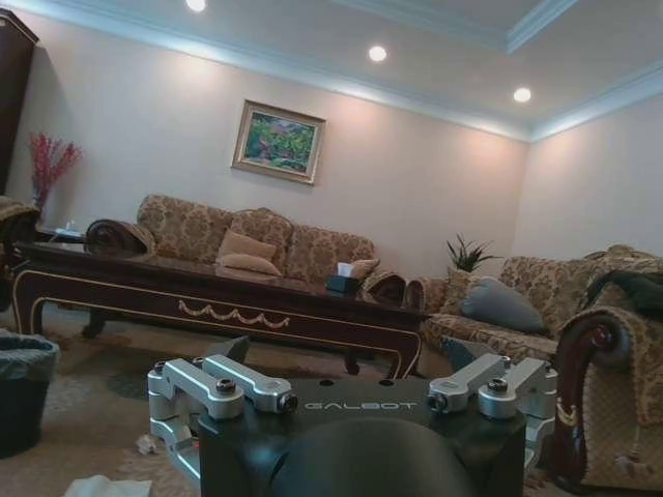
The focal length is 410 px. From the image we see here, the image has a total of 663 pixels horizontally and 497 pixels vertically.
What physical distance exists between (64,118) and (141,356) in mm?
2650

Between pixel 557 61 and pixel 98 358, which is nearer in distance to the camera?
pixel 98 358

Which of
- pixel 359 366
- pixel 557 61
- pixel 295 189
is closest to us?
pixel 359 366

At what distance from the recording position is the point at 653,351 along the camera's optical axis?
129.6cm

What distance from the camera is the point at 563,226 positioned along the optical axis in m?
3.695

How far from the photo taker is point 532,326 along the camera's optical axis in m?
2.338

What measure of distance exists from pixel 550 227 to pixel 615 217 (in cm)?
70.9

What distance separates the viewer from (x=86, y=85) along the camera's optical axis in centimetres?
360.7

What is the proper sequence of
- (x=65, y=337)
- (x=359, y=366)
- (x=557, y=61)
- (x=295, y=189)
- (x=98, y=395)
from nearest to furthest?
1. (x=98, y=395)
2. (x=65, y=337)
3. (x=359, y=366)
4. (x=557, y=61)
5. (x=295, y=189)

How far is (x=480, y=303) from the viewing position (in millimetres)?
2421

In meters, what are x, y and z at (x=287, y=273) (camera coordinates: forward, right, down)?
(3.505, -0.336, 0.189)

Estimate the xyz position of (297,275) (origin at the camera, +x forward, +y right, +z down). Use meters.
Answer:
(3.461, -0.243, 0.204)

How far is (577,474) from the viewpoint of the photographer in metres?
1.416

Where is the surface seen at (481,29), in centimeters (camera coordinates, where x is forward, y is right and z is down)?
(313.8, 121.0, -174.3)

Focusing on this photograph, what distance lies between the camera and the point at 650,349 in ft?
4.248

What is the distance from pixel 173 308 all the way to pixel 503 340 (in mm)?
1468

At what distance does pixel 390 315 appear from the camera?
1824 millimetres

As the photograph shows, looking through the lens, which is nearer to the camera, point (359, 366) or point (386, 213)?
point (359, 366)

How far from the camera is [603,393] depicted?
4.568 feet

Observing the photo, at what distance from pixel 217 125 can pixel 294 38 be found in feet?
3.467

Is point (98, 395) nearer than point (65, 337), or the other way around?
point (98, 395)

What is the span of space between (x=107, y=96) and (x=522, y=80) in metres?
3.734

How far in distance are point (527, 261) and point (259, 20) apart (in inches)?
113.79
